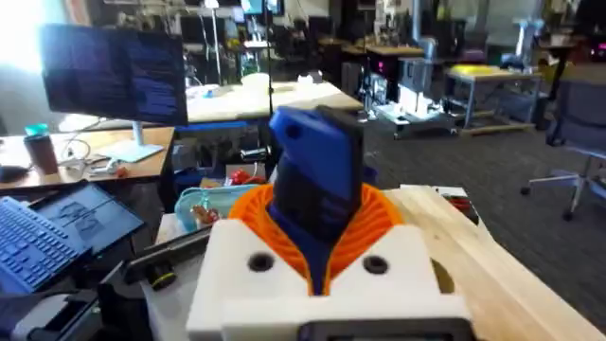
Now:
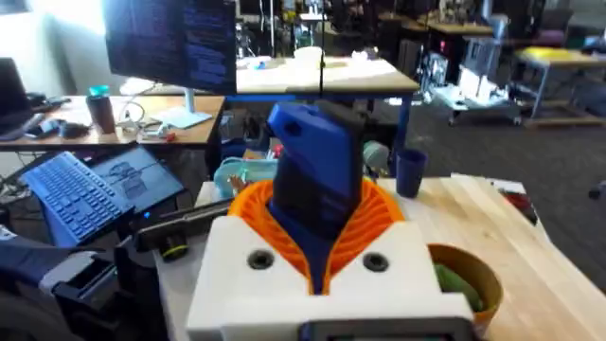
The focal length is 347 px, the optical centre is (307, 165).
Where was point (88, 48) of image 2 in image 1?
[20, 86]
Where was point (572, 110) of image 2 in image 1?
[498, 118]
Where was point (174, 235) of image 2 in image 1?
[162, 264]
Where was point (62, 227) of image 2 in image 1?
[10, 278]
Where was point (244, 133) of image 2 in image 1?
[197, 161]
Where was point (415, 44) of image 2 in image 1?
[355, 67]
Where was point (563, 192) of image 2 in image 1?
[499, 193]
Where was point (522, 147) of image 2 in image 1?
[460, 155]
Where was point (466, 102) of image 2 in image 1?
[407, 117]
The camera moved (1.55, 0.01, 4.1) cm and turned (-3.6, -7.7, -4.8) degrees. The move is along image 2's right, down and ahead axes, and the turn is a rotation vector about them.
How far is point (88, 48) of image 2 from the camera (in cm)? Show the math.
Match in image 1: (20, 86)
Lens distortion: small
With the camera's turn undone = (20, 86) rotated by (3.6, 7.7, 4.8) degrees = (95, 51)
Shift in x = 95 - 88 = 7 px, too small to triangulate
Depth by eye ≈ 306.4 cm
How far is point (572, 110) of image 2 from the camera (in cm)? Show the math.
Match in image 1: (498, 118)
Lens distortion: small
With the camera's turn undone = (498, 118) rotated by (3.6, 7.7, 4.8) degrees = (571, 110)
Shift in x = 571 - 572 = -1 px, too small to triangulate
Depth by eye ≈ 414.2 cm
